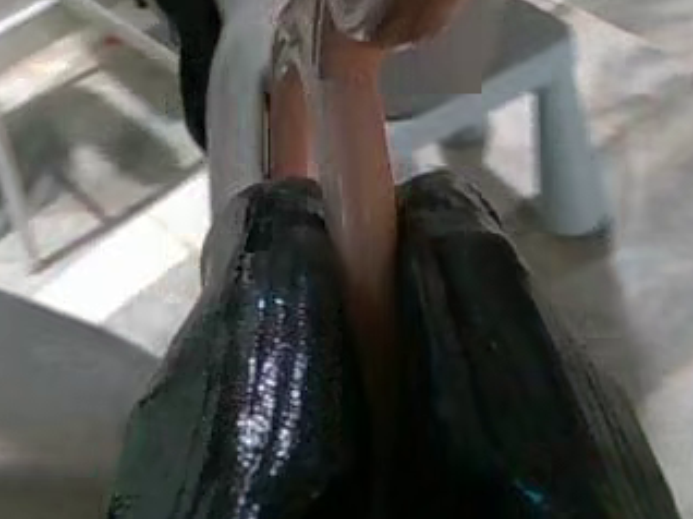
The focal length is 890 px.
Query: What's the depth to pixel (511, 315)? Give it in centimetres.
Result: Depth: 6.7 cm.
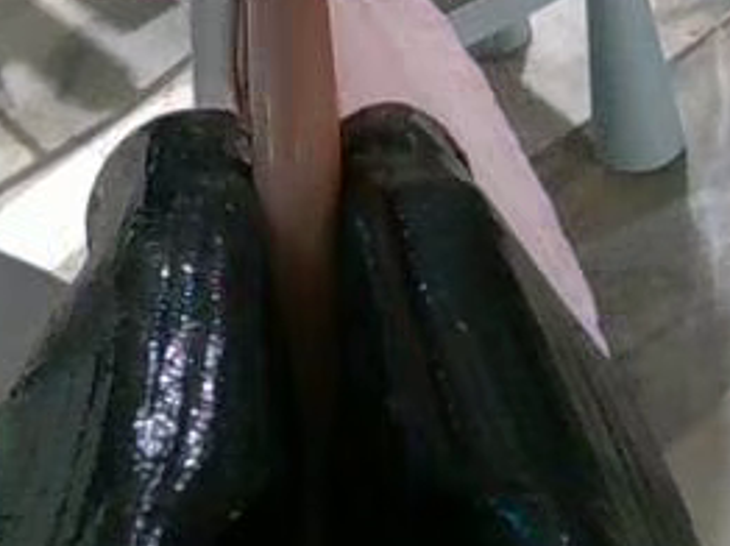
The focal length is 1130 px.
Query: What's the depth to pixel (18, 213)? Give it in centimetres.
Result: Depth: 129.1 cm.
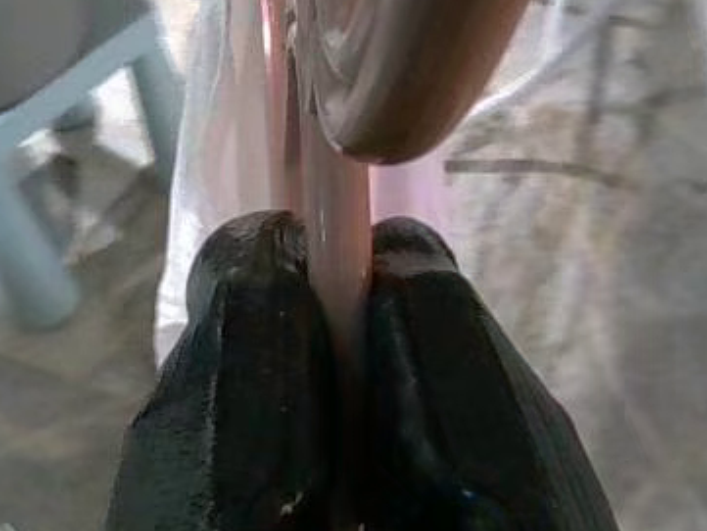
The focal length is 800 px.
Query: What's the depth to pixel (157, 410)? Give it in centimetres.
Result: Depth: 6.3 cm.
